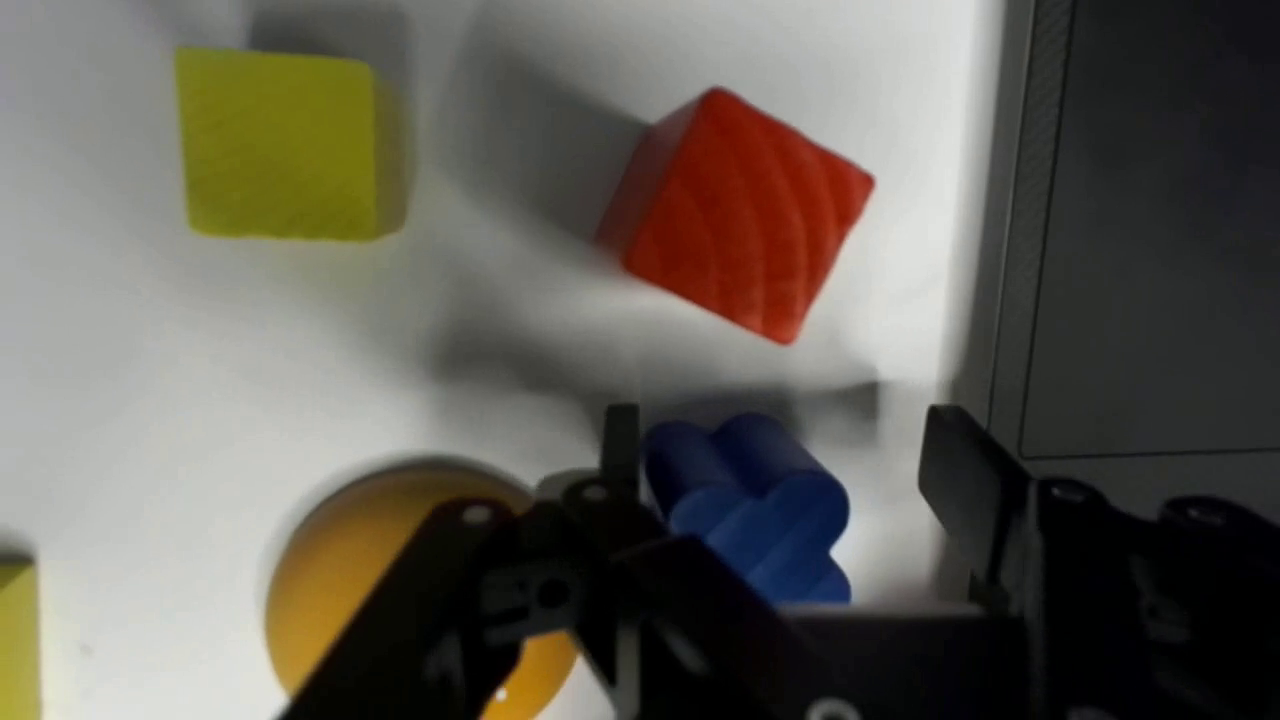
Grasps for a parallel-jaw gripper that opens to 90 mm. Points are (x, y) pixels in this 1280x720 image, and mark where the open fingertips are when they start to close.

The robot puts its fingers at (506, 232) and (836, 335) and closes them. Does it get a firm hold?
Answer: Yes

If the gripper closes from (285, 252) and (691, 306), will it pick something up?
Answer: No

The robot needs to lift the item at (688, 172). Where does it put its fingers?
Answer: [[592, 14], [804, 378]]

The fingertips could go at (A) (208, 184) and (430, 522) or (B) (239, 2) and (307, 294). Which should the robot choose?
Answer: B

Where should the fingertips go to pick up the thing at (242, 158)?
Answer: [[169, 149], [461, 158]]

